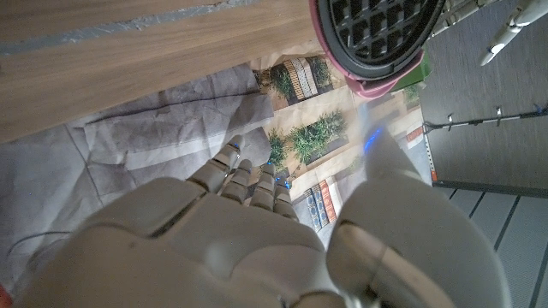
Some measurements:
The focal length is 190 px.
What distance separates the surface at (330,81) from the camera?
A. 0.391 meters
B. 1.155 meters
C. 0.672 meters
C
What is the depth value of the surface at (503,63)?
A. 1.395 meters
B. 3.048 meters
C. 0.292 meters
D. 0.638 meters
A
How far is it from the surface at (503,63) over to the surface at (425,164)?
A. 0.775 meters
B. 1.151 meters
B
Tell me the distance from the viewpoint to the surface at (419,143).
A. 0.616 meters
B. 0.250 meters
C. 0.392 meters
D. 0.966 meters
D
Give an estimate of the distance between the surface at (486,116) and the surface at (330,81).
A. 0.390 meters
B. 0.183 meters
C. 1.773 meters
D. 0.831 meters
C
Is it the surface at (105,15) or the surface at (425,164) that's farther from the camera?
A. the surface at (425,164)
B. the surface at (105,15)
A
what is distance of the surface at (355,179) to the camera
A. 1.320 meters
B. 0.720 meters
B
